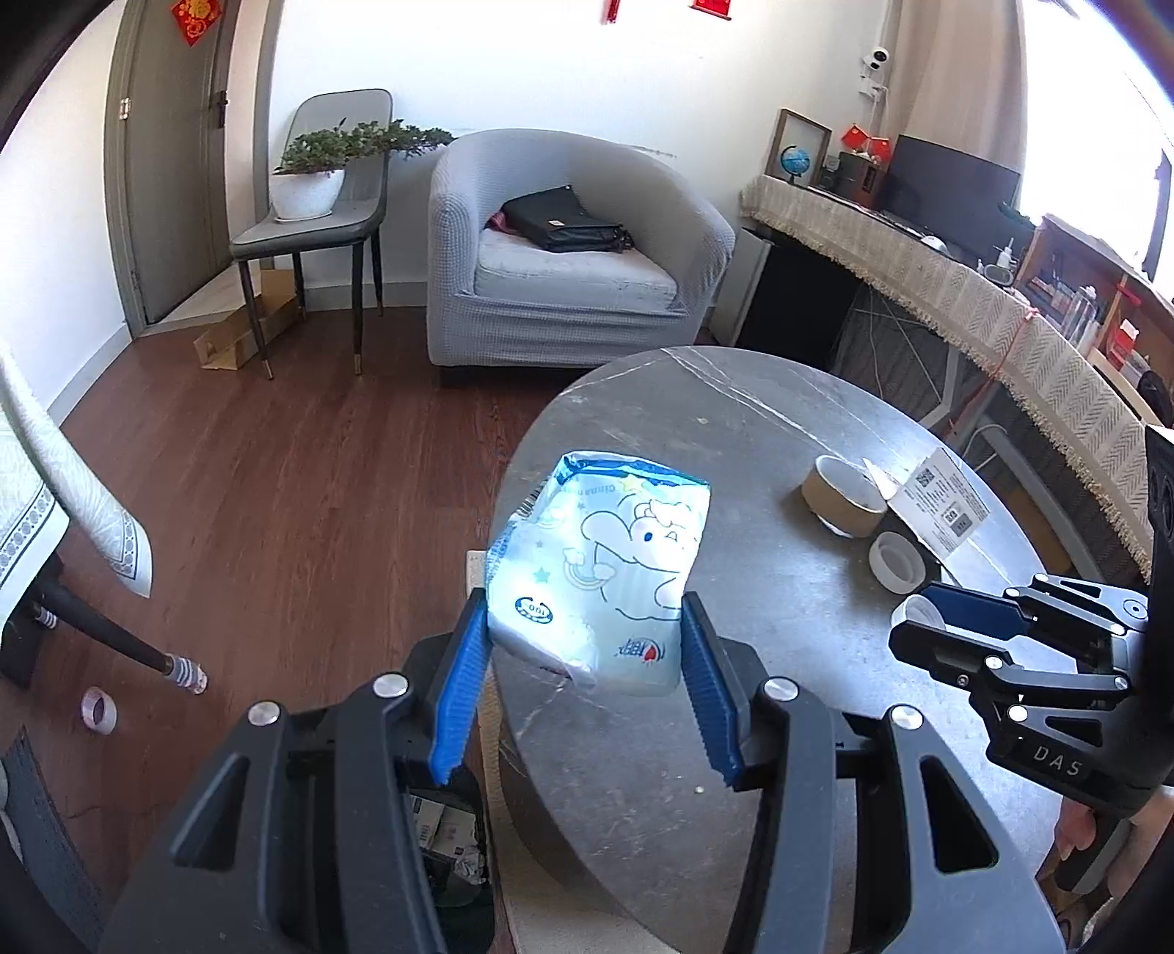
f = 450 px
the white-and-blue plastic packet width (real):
6 cm
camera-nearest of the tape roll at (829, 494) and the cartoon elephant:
the cartoon elephant
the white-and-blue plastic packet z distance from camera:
13 cm
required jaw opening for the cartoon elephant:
3 cm
